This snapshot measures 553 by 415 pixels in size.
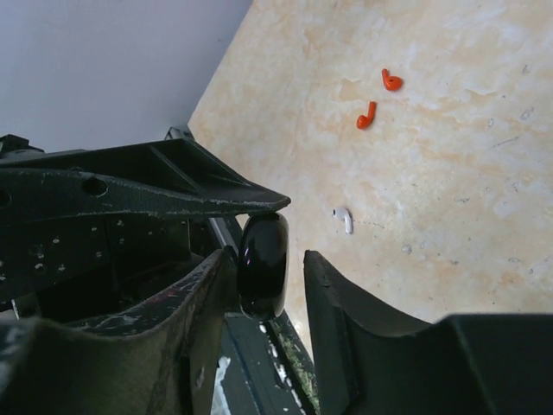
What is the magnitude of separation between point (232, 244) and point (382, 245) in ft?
0.845

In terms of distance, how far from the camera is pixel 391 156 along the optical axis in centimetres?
34.7

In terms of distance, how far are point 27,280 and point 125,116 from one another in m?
0.630

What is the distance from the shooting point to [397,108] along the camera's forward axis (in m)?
0.351

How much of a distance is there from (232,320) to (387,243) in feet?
0.837

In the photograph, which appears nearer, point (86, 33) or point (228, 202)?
point (228, 202)

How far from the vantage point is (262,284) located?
13.6 centimetres

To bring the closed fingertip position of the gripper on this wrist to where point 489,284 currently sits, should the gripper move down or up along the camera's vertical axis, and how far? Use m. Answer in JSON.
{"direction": "down", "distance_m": 0.039}

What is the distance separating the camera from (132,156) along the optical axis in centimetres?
16.5

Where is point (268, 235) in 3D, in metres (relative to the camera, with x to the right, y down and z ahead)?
(-0.003, 0.010, 0.139)

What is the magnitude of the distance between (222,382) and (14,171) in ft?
1.400

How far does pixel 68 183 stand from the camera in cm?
13.3

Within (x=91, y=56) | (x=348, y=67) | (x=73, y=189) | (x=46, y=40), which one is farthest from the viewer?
(x=91, y=56)

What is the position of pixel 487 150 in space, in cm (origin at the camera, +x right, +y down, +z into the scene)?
(17.8, -5.0, 28.2)

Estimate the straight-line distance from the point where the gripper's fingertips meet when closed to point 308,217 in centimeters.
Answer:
26.9

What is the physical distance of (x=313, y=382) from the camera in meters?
0.380

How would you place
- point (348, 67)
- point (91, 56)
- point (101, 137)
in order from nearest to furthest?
point (348, 67)
point (91, 56)
point (101, 137)

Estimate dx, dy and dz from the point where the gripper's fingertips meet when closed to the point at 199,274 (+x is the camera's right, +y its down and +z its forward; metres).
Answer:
(-0.022, 0.001, -0.038)

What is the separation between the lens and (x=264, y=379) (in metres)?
0.416

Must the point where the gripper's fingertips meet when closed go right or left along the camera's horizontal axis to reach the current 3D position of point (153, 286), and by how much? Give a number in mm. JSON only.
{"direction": "left", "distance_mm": 63}

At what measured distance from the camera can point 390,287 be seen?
0.323 metres

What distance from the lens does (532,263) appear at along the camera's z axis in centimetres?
24.7

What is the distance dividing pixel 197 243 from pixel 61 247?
38.4 cm

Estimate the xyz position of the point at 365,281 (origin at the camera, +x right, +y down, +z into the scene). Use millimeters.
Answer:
(90, 72, 345)

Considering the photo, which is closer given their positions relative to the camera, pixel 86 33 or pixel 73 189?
pixel 73 189

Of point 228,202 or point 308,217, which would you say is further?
point 308,217

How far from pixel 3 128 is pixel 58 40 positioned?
201 mm
